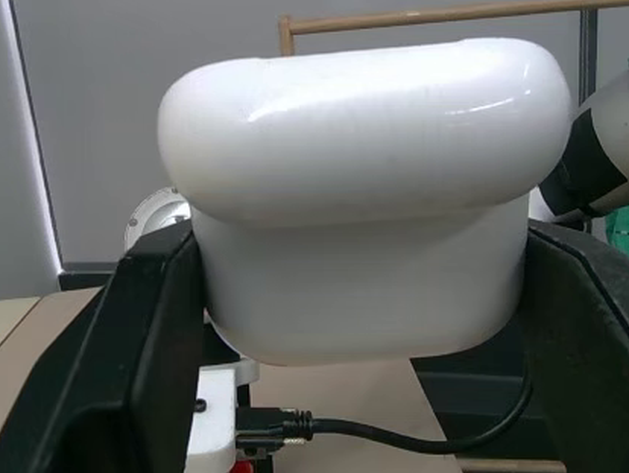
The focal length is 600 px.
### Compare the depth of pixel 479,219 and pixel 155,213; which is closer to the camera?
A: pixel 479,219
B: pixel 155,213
A: pixel 479,219

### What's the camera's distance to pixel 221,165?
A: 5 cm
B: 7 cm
B: 7 cm

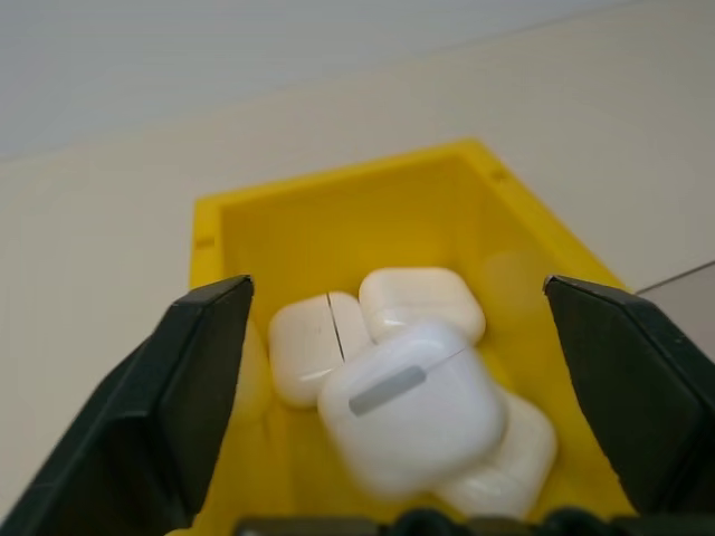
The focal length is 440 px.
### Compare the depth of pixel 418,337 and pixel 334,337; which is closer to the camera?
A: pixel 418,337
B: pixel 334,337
A: pixel 418,337

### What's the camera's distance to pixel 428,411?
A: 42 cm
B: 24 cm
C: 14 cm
C: 14 cm

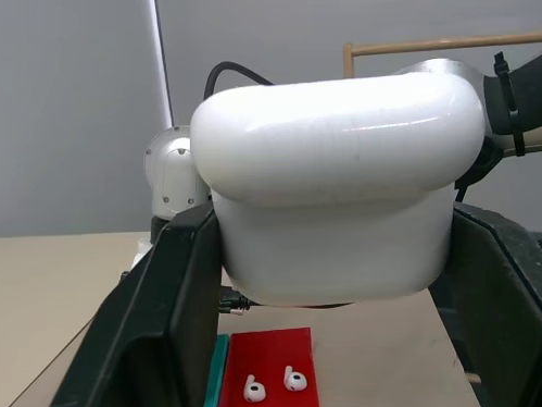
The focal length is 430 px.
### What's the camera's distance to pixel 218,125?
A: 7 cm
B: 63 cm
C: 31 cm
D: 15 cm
A: 7 cm

